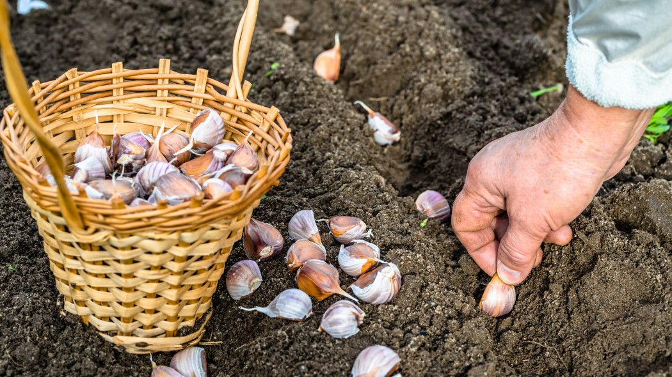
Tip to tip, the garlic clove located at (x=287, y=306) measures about 4.8 cm.
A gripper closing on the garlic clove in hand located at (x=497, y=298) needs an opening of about 2.3 cm.
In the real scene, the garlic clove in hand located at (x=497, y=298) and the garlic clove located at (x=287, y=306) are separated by 14.9 cm, point to point.
